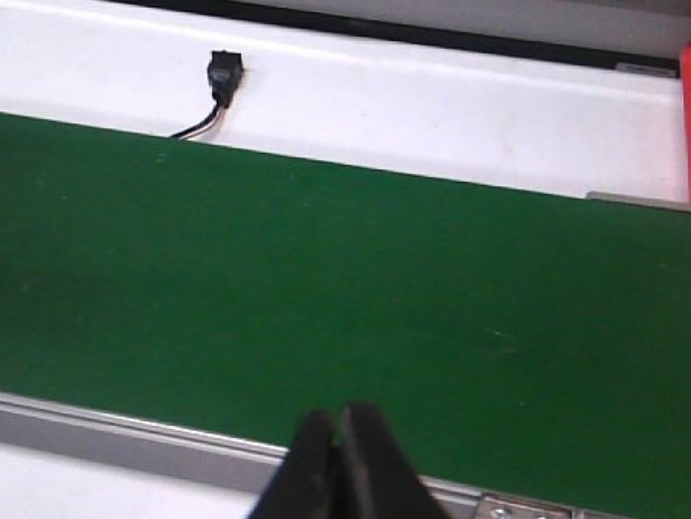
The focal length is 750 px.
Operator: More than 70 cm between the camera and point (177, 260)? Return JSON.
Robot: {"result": false}
